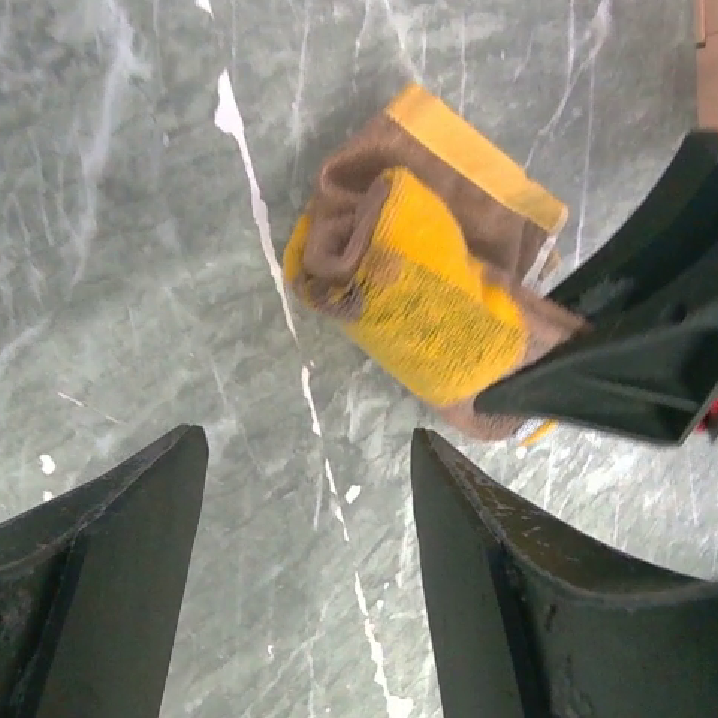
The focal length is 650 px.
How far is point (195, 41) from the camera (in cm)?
22.0
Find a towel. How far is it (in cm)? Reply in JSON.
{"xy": [428, 225], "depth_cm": 21.1}
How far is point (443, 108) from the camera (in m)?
0.24
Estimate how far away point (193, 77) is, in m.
0.22
